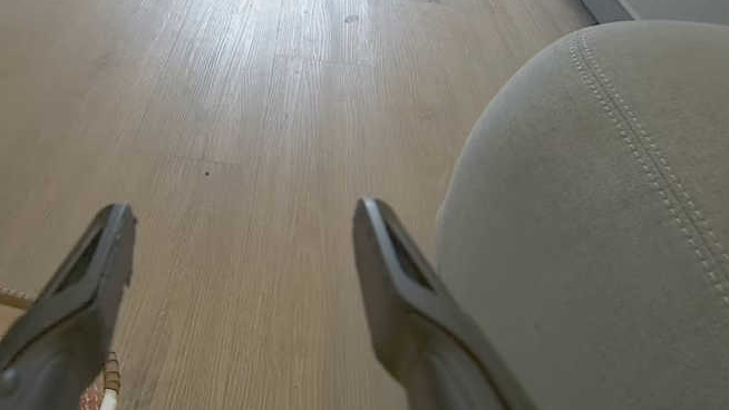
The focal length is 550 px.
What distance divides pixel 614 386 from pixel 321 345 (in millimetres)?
320

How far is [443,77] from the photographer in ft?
3.256

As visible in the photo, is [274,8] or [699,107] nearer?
[699,107]

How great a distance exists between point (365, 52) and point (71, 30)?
538mm

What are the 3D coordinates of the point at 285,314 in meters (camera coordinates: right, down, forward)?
(-0.085, 0.116, 0.604)

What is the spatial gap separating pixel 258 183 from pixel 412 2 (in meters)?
0.655

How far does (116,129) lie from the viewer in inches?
29.13

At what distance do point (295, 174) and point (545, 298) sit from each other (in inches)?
16.89

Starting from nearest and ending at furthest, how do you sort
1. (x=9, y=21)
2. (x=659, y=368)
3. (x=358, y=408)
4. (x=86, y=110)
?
(x=659, y=368) → (x=358, y=408) → (x=86, y=110) → (x=9, y=21)

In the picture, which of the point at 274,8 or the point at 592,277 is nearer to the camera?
the point at 592,277

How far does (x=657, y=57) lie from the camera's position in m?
0.394

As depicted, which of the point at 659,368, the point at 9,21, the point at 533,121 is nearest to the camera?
the point at 659,368

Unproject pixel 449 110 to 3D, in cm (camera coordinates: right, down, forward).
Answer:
(13.4, -15.3, 92.8)

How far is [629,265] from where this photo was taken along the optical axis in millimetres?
328

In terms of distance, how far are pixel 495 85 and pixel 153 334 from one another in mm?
717

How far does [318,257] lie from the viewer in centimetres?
66.5

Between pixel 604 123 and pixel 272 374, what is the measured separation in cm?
36.7

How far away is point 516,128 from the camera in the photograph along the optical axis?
0.443m

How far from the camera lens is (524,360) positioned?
40.6cm

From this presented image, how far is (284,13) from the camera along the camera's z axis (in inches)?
41.65

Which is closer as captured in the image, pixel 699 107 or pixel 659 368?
pixel 659 368

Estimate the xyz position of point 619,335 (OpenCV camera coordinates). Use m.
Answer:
(0.126, 0.065, 0.327)

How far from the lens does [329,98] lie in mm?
889
